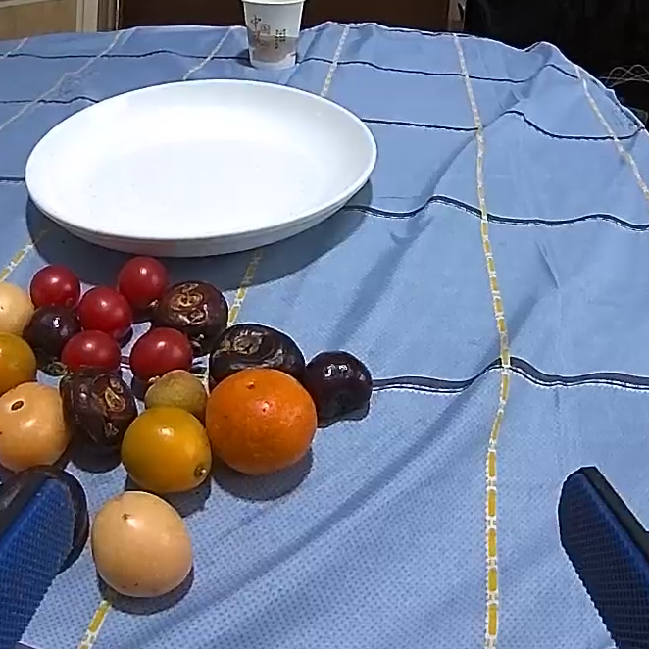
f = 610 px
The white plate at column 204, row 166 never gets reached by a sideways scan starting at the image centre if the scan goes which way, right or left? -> Right.
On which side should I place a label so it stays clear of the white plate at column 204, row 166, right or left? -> Right.
